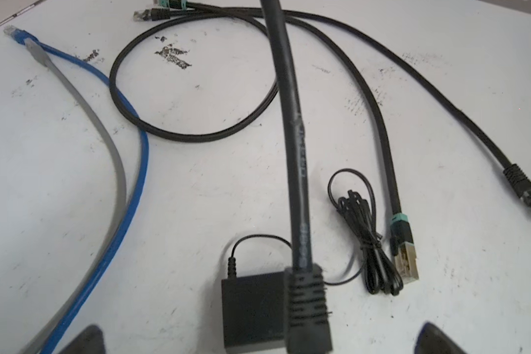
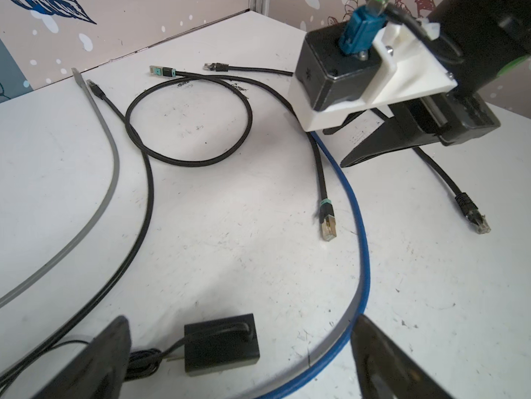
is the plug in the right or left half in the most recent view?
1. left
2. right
2

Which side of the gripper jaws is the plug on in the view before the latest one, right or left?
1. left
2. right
2

